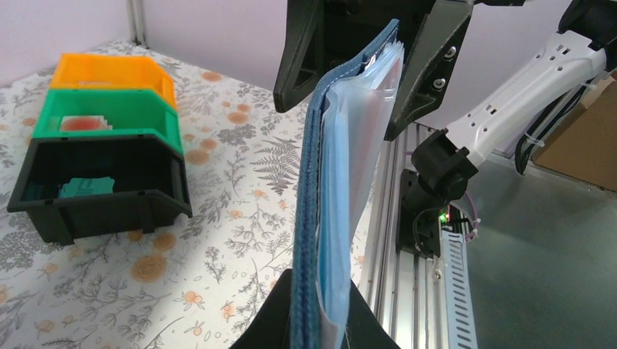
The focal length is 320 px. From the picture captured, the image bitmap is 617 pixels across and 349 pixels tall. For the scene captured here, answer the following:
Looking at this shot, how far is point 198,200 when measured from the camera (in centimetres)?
48.1

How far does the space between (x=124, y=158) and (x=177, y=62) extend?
40.6cm

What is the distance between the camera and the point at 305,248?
6.7cm

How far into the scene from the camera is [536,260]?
544mm

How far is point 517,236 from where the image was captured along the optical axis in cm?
57.7

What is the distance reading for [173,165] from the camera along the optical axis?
463 millimetres

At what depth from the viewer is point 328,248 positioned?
0.065 metres

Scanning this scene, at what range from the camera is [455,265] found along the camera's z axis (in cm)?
49.3

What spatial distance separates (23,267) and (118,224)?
0.339 ft

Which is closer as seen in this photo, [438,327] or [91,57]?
[438,327]

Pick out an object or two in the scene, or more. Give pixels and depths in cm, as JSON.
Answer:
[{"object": "teal card", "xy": [86, 187], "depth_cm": 42.9}]

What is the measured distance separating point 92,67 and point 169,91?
13.3cm

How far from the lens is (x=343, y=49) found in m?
0.215

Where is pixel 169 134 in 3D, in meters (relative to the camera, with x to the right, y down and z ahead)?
(-0.228, -0.063, 0.511)

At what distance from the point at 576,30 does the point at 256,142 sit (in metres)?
0.504

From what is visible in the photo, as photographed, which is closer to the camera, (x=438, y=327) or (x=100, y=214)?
(x=100, y=214)

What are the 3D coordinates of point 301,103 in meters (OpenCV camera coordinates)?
(-0.020, -0.167, 0.754)

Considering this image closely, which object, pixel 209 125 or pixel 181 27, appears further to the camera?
pixel 181 27
